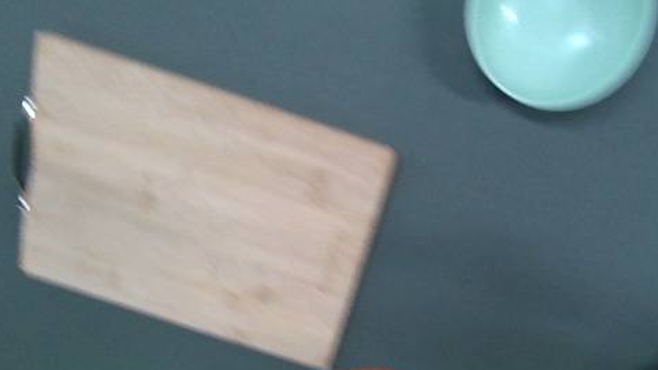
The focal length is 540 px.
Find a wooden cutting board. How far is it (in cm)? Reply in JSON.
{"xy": [209, 210], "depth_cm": 51.4}
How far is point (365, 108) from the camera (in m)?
0.48
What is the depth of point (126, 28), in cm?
47.5
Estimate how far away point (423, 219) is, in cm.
51.4
